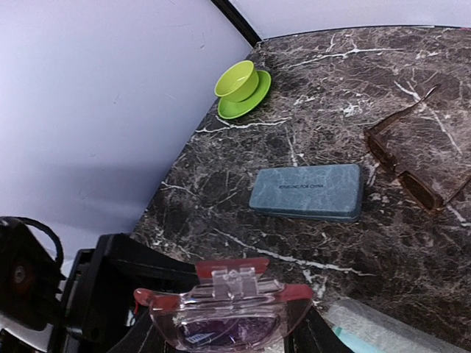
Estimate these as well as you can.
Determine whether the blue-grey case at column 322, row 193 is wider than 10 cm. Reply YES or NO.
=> NO
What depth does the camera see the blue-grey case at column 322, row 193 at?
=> Around 29.9 cm.
